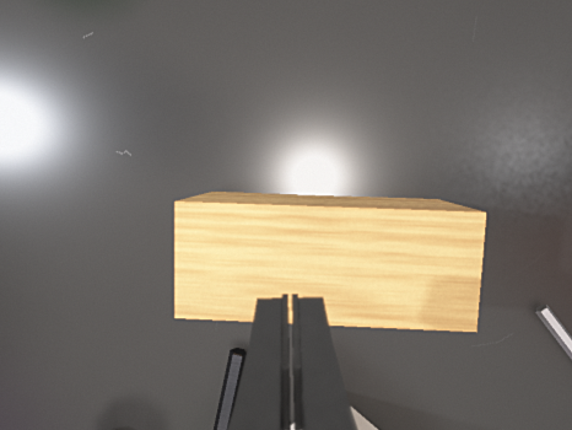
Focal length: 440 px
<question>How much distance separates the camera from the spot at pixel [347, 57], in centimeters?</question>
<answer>17.7 centimeters</answer>
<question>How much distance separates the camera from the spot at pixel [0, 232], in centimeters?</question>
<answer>19.4 centimeters</answer>
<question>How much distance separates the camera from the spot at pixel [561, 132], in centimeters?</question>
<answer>17.5 centimeters</answer>
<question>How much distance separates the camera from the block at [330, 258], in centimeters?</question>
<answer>13.5 centimeters</answer>
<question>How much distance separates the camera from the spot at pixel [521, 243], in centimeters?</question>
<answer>18.1 centimeters</answer>
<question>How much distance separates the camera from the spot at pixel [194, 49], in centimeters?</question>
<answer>18.1 centimeters</answer>
